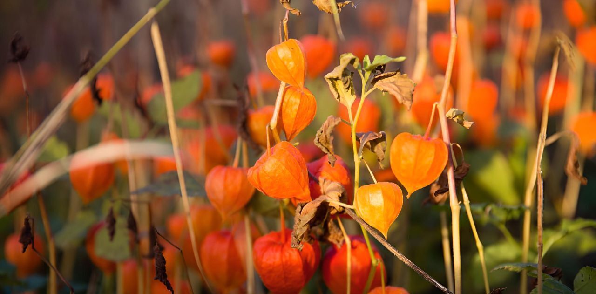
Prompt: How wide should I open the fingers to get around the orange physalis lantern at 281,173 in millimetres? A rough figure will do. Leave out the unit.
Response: 49

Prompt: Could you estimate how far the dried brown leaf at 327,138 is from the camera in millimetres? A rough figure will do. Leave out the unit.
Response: 673

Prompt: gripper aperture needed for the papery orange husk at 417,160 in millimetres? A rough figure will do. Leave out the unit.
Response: 46

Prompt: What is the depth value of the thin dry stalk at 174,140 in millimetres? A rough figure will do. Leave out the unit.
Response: 792

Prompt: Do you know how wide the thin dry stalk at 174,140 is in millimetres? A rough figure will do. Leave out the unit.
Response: 5

